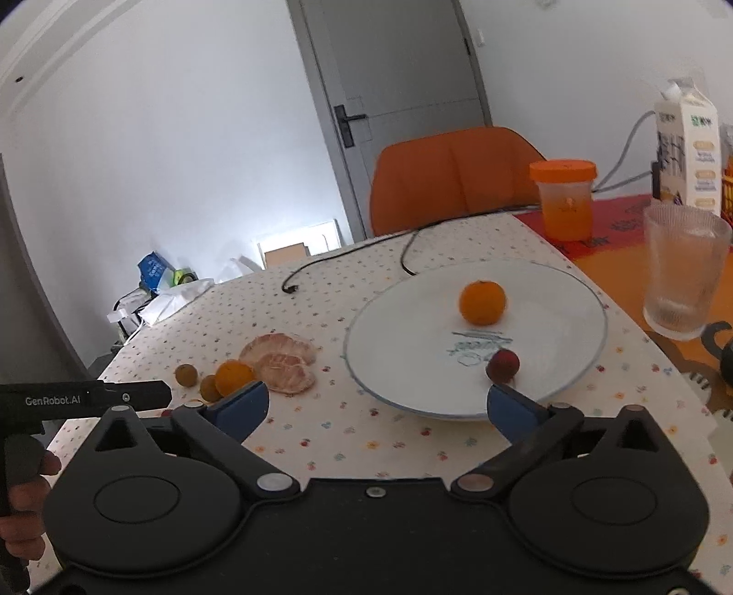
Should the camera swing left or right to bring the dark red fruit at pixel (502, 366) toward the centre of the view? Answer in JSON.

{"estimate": "right"}

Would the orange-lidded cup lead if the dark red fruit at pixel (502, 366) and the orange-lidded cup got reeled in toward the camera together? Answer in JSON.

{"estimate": "no"}

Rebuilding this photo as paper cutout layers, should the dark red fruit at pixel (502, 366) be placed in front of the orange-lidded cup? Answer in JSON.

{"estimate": "yes"}

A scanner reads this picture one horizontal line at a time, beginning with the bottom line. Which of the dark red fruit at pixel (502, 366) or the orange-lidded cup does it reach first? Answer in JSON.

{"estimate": "the dark red fruit"}

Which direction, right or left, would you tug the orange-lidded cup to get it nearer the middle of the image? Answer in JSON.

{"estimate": "left"}

